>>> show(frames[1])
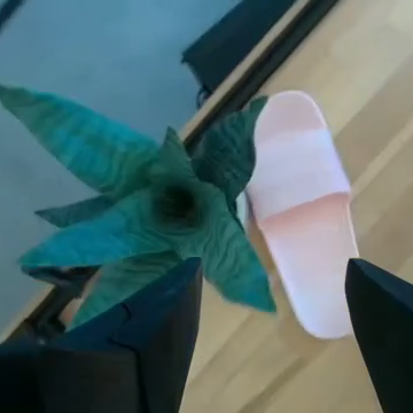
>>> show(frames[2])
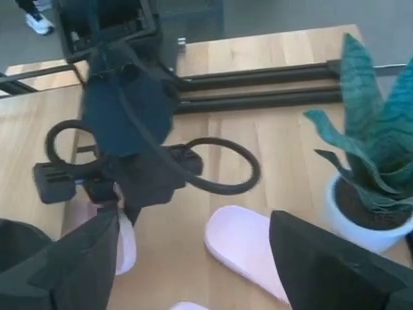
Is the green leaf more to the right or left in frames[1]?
left

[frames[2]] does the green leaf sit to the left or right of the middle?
right

